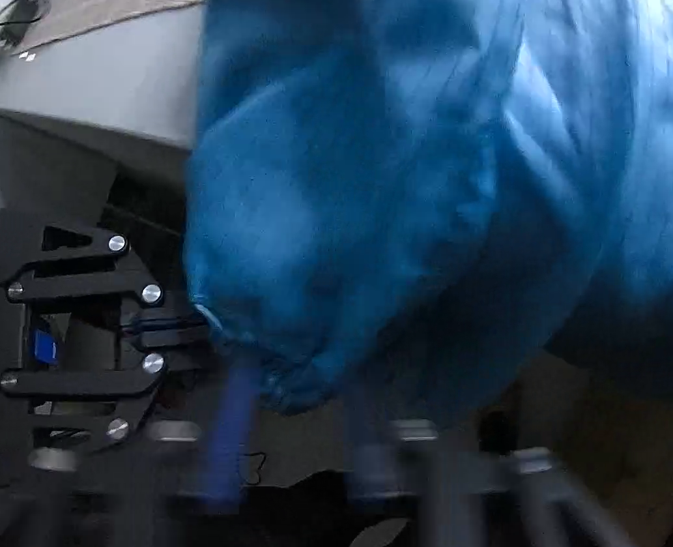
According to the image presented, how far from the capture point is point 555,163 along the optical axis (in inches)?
3.10

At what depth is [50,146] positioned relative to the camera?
529 millimetres

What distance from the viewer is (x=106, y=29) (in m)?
0.201

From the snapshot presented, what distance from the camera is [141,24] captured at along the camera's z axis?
180mm

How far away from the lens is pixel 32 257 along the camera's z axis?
5.88 inches

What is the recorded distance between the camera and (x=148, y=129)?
154 millimetres

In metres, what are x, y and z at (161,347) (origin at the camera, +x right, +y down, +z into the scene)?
(-0.073, 0.032, 0.155)

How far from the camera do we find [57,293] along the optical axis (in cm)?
14.9

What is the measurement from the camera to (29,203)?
539mm

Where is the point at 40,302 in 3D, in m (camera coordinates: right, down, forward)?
(-0.135, 0.016, 0.147)

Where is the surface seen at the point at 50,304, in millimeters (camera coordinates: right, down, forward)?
(-130, 17, 149)

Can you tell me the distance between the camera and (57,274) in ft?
0.523
